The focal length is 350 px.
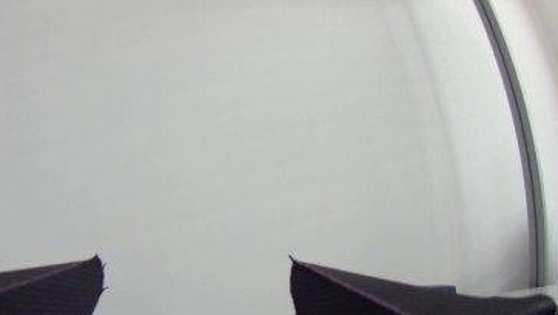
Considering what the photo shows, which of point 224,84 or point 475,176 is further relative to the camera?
point 475,176

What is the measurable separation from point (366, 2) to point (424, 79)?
1.118 feet

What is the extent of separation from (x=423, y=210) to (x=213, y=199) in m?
0.650

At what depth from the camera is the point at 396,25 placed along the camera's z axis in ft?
3.881

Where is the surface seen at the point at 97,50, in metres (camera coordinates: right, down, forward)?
(-0.467, -0.294, 0.807)

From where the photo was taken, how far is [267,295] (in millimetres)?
807

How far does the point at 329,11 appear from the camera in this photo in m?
1.087

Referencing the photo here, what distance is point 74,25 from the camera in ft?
2.631

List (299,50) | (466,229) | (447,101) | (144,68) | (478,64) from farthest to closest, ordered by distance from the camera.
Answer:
(478,64)
(447,101)
(466,229)
(299,50)
(144,68)

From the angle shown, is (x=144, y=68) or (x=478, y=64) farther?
(x=478, y=64)

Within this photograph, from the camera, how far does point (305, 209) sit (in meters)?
0.892

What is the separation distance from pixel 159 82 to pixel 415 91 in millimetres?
826

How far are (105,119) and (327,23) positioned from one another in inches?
28.94

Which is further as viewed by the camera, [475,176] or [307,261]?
[475,176]

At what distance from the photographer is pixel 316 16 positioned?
106.3cm

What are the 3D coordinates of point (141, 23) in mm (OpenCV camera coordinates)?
(-366, -377, 863)

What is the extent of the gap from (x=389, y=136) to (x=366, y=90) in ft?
0.513

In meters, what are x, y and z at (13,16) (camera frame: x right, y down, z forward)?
(-0.753, -0.440, 0.747)

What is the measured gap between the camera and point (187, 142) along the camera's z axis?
829mm

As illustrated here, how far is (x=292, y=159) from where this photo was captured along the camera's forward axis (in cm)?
91.1

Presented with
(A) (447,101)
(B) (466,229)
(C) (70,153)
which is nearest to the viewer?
(C) (70,153)

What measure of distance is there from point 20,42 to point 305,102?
2.718ft

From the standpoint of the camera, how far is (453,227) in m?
1.062
